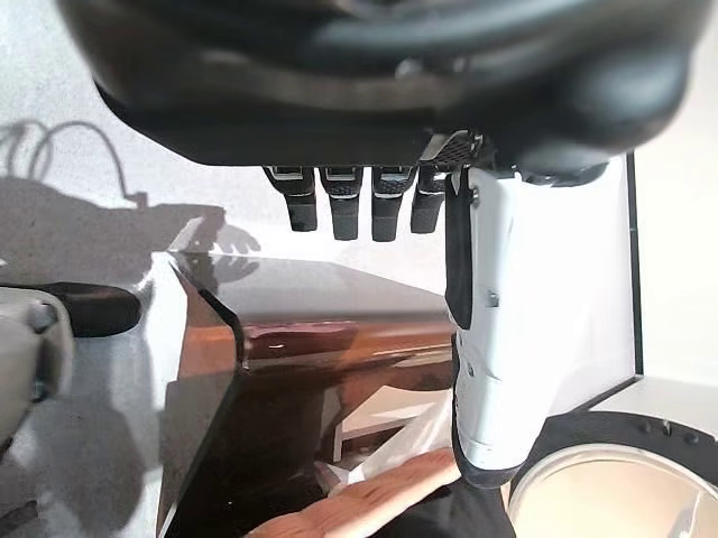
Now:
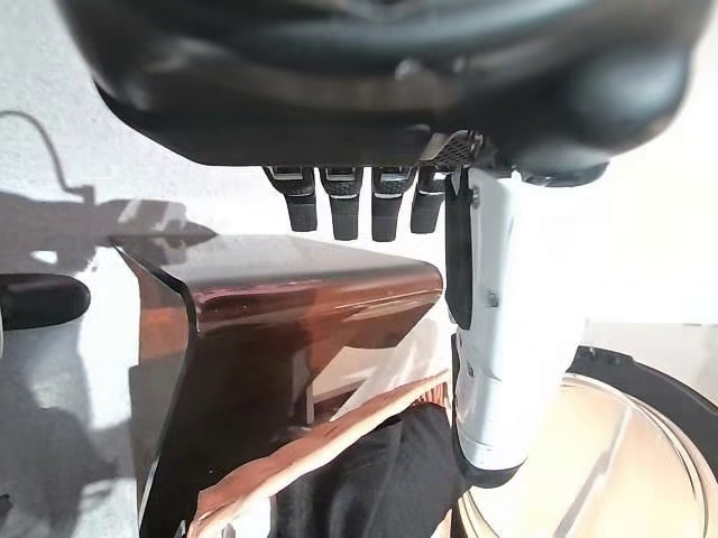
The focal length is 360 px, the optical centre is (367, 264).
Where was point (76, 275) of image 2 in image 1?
[131, 288]
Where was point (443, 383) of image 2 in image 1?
hidden
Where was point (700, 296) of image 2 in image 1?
out of view
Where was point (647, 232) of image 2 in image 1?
out of view
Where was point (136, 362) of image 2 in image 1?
[174, 378]
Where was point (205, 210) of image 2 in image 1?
[258, 233]
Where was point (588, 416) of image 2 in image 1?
[658, 502]
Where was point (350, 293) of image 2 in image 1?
[402, 337]
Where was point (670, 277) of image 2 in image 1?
out of view
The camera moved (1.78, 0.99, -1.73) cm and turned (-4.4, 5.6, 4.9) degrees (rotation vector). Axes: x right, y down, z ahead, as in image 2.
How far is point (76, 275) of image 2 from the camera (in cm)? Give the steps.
Match in image 1: (131, 288)
Lens distortion: small
Without the rotation = (131, 288) rotated by (4.4, -5.6, -4.9) degrees = (80, 284)
Parallax in y = 284 - 275 = 9 px, too small to triangulate
Estimated depth: about 44.5 cm
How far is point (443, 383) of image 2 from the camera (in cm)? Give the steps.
Match in image 1: hidden, so can't triangulate
Estimated depth: about 33.0 cm
